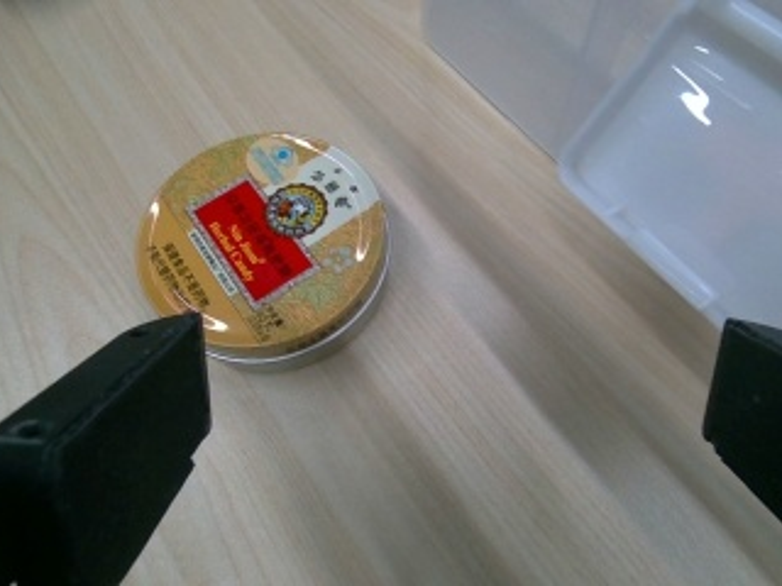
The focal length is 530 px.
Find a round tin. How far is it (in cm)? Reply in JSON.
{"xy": [265, 238], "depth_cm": 14.8}
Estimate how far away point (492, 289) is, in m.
0.165
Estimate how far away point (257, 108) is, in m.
0.200
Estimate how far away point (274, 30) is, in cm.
21.8
